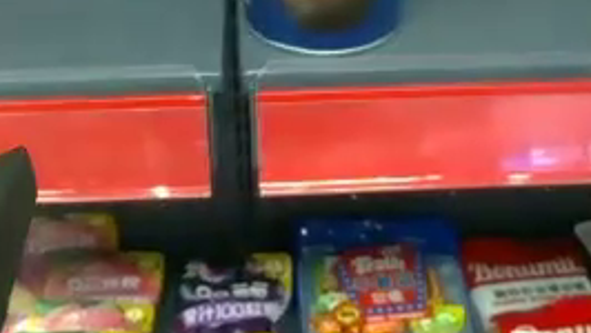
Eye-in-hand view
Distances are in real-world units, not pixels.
- how far away is the point at column 494, row 323 from the point at column 398, row 165
Round it. Reply in plain English.
- Around 42 cm, point to point.
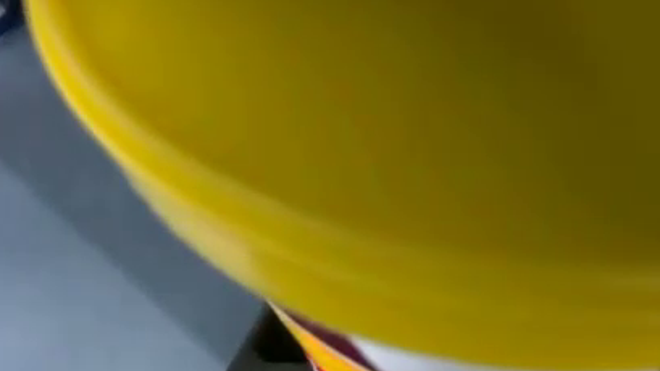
- how far away is the point at column 165, row 368 from the point at column 10, row 83
Round it. Reply in plain English.
- Around 23 cm, point to point.
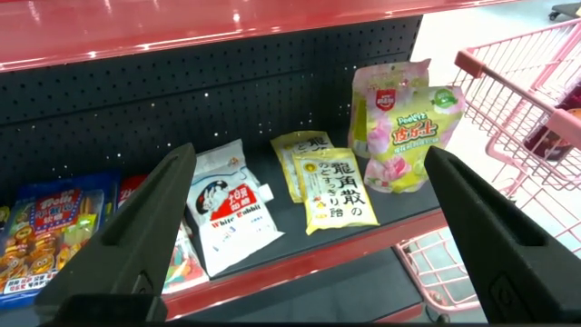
- how far away is the point at column 134, row 264 from the point at column 453, row 262
Round it. Reply in plain English.
- Around 105 cm, point to point.
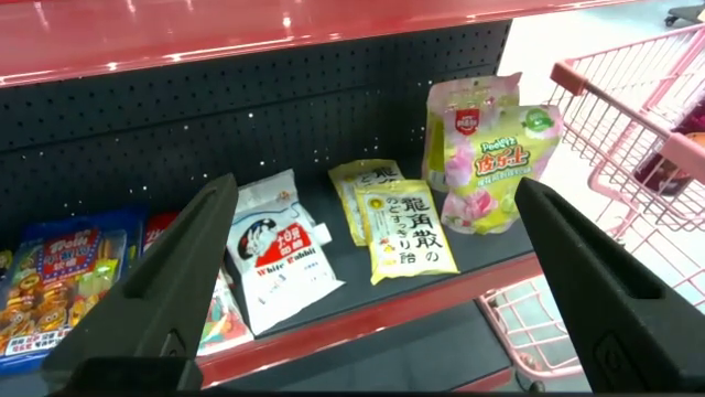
- how far away is the point at column 444, row 90 from the point at column 502, row 188
Round it. Reply in plain English.
- Around 17 cm, point to point.
